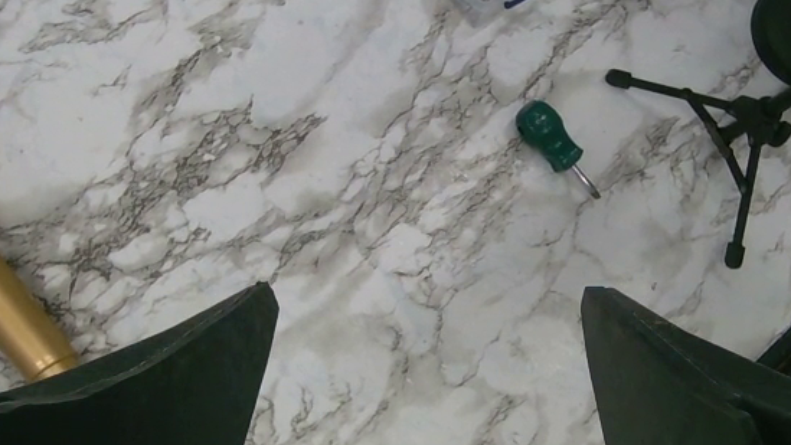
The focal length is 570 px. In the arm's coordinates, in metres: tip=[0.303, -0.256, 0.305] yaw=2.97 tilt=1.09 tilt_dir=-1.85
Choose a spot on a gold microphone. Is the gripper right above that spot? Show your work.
Gold microphone: at (25, 333)
Where the gripper would land: (373, 333)
Gap right in the image: about -0.222 m
Gap up in the image: about -0.002 m
Image right, in the arm's axes = (cos(yaw), sin(yaw)) = (cos(2.97), sin(2.97)) = (-0.985, 0.171)
Image up, in the arm's axes = (-sin(yaw), cos(yaw)) = (-0.171, -0.985)
Move = gap right * image right + gap up * image up = -0.222 * (-0.985, 0.171) + (-0.002) * (-0.171, -0.985) = (0.219, -0.036) m
Goal = tip + move = (0.303, -0.256) + (0.219, -0.036) = (0.522, -0.292) m
Length of the move = sqrt(0.219^2 + (-0.036)^2) = 0.222 m
Lined up (within 0.02 m)? 0.222 >= 0.02, so no
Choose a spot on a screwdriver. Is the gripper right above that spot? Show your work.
Screwdriver: at (541, 124)
Where the gripper would land: (373, 333)
Gap right in the image: about 0.125 m
Gap up in the image: about 0.160 m
Image right, in the arm's axes = (cos(yaw), sin(yaw)) = (cos(2.97), sin(2.97)) = (-0.985, 0.171)
Image up, in the arm's axes = (-sin(yaw), cos(yaw)) = (-0.171, -0.985)
Move = gap right * image right + gap up * image up = 0.125 * (-0.985, 0.171) + 0.160 * (-0.171, -0.985) = (-0.150, -0.136) m
Goal = tip + move = (0.303, -0.256) + (-0.150, -0.136) = (0.153, -0.392) m
Length of the move = sqrt((-0.150)^2 + (-0.136)^2) = 0.202 m
Lined up (within 0.02 m)? 0.202 >= 0.02, so no
